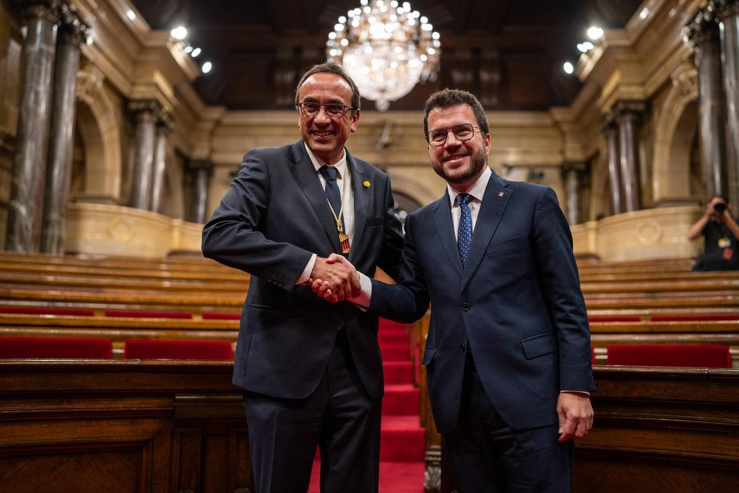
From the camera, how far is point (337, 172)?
1.76 m

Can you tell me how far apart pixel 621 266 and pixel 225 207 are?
7860mm

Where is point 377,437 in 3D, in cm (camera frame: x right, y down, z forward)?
(2, 53, 159)

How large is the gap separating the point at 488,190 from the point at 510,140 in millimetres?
15172

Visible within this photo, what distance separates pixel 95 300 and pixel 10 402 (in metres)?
3.18

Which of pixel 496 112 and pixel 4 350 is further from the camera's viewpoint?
pixel 496 112

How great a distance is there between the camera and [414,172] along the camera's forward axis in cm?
1620

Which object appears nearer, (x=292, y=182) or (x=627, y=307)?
(x=292, y=182)

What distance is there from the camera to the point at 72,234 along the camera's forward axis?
10.5 metres

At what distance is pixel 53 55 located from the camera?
9.12 m

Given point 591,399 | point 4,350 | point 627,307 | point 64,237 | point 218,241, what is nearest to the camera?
point 218,241

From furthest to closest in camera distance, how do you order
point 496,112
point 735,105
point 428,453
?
point 496,112 > point 735,105 > point 428,453

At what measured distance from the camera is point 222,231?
5.00 feet

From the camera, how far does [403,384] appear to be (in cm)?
433

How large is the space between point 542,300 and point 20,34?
10407mm

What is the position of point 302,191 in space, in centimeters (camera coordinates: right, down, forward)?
(-20, -16, 167)

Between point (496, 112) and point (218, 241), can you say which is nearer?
point (218, 241)

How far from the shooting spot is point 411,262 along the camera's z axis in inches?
70.6

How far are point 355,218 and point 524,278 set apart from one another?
1.68 feet

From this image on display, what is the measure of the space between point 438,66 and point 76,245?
8999mm

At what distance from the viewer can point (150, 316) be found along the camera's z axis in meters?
4.54

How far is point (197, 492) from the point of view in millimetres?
1924

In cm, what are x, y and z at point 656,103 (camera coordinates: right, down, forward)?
(614, -305, 1223)
